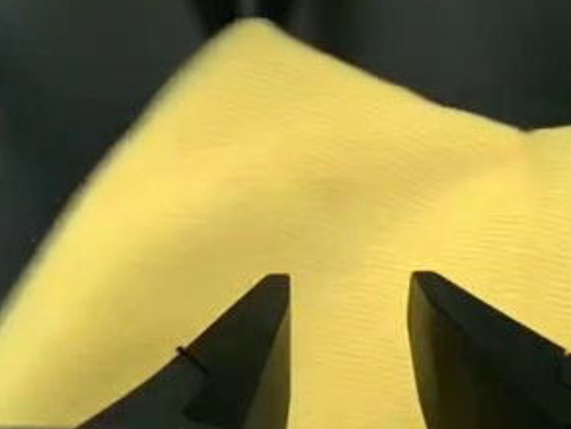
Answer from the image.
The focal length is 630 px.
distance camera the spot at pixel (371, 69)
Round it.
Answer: Its depth is about 24 centimetres.
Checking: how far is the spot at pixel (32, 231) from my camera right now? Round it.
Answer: I'd estimate 21 centimetres.
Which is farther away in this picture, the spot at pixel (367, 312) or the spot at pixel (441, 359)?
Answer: The spot at pixel (367, 312), I'd say.
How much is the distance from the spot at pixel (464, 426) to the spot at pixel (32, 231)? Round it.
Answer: Somewhere around 17 centimetres.
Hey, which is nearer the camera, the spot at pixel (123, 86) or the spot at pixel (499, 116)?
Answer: I'd say the spot at pixel (499, 116).
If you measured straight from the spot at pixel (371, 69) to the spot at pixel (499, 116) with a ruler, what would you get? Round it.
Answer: That's roughly 5 centimetres.
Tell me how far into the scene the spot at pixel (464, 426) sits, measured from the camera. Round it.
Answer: 8 centimetres.
